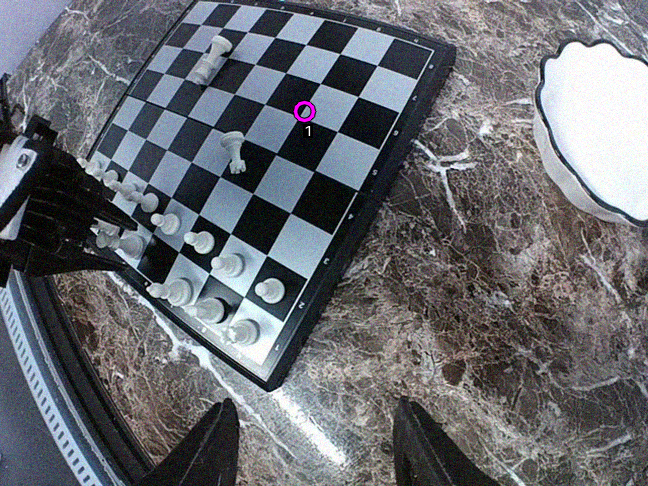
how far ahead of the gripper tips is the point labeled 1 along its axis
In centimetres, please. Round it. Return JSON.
{"estimate_cm": 19}

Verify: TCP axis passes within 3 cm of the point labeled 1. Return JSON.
{"estimate": false}

